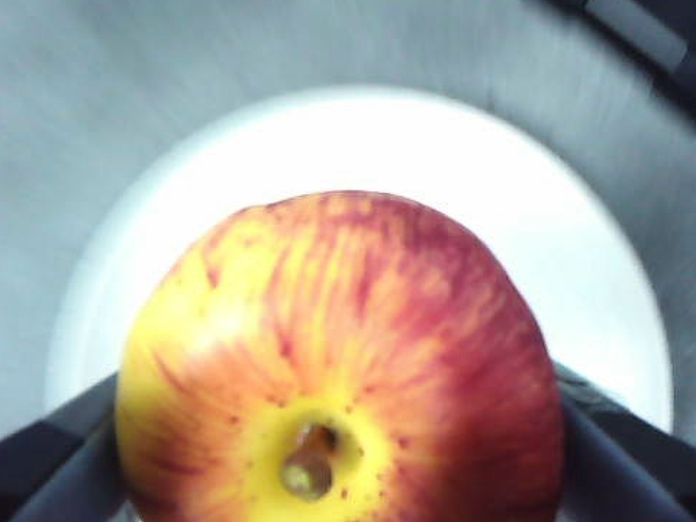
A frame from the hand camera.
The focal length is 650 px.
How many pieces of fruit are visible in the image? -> There is one piece of fruit visible.
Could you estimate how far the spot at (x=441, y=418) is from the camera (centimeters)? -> 9.3 centimetres
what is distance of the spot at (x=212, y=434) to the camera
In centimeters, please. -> 9.5 centimetres
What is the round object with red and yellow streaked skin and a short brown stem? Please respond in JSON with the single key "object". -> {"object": "apple"}
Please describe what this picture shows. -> The picture shows a close view of a red and yellow apple in front of a round white plate on a blurry grey surface, with dark gripper parts at the lower edges.
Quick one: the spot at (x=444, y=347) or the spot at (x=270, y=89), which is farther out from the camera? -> the spot at (x=270, y=89)
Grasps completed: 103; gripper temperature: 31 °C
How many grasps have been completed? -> A total of 103 grasps have been completed.
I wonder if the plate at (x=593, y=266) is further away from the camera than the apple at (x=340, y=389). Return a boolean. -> true
